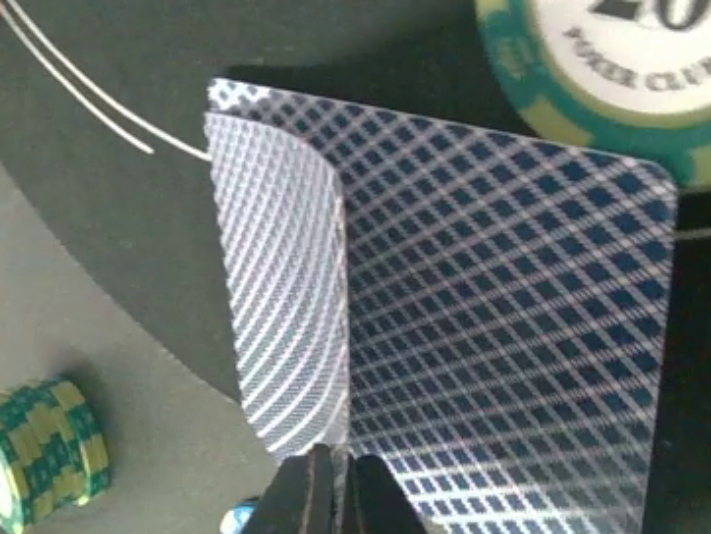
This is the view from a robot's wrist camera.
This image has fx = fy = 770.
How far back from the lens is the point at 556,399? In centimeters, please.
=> Estimated at 9.8 cm.
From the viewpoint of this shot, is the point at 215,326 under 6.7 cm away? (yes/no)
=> No.
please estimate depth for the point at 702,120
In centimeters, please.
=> Around 7.1 cm.
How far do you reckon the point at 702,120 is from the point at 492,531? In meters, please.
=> 0.068 m
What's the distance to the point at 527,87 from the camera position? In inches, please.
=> Roughly 3.2 in from the viewpoint.
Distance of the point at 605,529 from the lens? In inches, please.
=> Close to 3.9 in.
